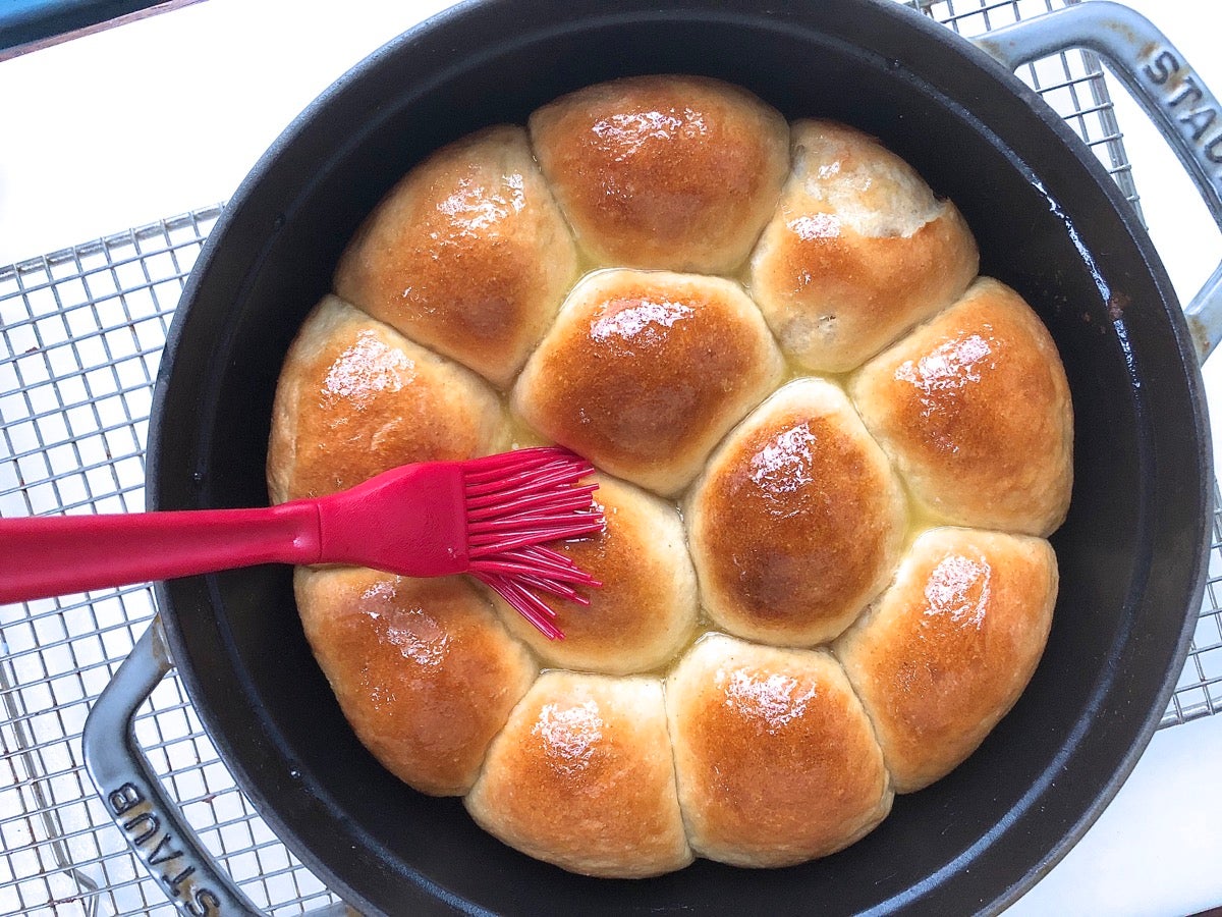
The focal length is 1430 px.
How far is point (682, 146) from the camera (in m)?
0.387
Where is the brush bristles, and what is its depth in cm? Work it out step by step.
Pixel: (530, 522)
Endpoints: (524, 448), (542, 632)
Size in pixels = √((542 - 524)² + (632 - 448)²) = 185 px
Physical size ≈ 5.0 cm
Depth = focal length × physical size / size in pixels = 1430 × 5.0 / 185 = 38.6 cm
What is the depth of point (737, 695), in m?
0.395
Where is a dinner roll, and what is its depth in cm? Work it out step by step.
Pixel: (648, 373)
Endpoints: (518, 412), (770, 336)
Size in pixels = √((770 - 518)² + (412 - 336)²) = 263 px
Physical size ≈ 7.1 cm
Depth = focal length × physical size / size in pixels = 1430 × 7.1 / 263 = 38.6 cm
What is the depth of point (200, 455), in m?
0.402
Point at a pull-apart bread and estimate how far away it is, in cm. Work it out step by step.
Pixel: (714, 461)
Endpoints: (543, 106), (830, 852)
Size in pixels = √((830 - 543)² + (852 - 106)²) = 799 px
Physical size ≈ 22.1 cm
Depth = focal length × physical size / size in pixels = 1430 × 22.1 / 799 = 39.6 cm
